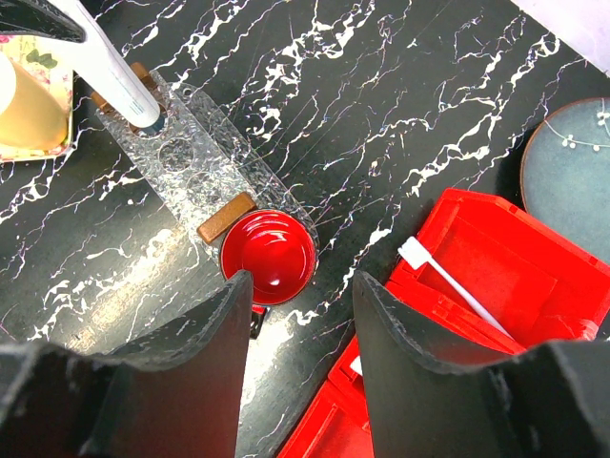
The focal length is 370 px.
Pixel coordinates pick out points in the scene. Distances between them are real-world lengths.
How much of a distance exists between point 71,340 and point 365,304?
41.7 centimetres

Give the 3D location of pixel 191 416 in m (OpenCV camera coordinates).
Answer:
(-0.022, 0.034, 0.069)

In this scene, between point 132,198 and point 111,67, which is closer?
point 111,67

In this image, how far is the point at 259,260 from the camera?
380mm

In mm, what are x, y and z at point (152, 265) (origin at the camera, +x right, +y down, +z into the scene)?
(-178, 37, 423)

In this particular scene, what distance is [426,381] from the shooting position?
0.061 meters

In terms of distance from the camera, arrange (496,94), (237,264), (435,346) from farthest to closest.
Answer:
1. (496,94)
2. (237,264)
3. (435,346)

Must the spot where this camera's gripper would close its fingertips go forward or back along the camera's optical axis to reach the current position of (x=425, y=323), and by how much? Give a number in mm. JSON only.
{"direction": "back", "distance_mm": 57}

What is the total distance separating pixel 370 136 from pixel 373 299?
0.366 m

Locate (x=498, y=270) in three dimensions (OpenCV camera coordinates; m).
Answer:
(0.219, 0.043, 0.428)

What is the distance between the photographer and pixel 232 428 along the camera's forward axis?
0.106 metres

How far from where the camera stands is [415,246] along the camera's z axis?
375mm

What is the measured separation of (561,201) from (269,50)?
1.291ft

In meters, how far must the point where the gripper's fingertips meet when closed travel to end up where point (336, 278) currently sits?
0.280

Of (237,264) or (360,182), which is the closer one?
(237,264)

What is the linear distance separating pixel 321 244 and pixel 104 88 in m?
0.257

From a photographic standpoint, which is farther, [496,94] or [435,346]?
[496,94]

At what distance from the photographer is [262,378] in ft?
1.347

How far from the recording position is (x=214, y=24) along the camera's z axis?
1.512 ft

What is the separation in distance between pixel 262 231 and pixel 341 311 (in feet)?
0.446

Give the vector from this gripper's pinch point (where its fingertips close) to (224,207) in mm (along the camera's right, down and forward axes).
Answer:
(-77, -43, 199)

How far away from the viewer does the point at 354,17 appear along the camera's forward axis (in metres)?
0.465

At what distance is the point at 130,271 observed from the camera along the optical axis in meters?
0.422

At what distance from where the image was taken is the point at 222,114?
0.444m

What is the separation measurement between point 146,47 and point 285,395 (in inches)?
17.53

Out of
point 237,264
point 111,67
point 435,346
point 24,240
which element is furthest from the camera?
point 24,240

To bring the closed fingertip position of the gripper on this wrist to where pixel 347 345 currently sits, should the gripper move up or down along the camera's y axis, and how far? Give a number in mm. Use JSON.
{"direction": "down", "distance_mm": 106}
